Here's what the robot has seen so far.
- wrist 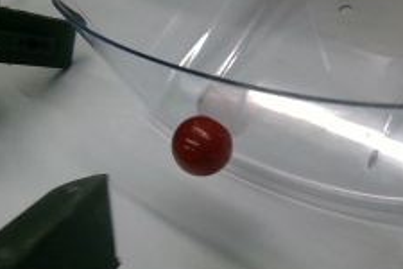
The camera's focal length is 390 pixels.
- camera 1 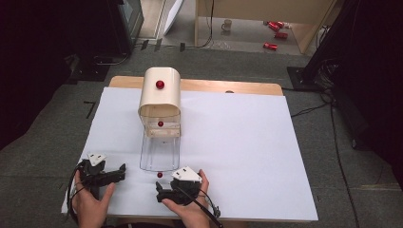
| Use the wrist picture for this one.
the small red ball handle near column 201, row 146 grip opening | 0.017 m |
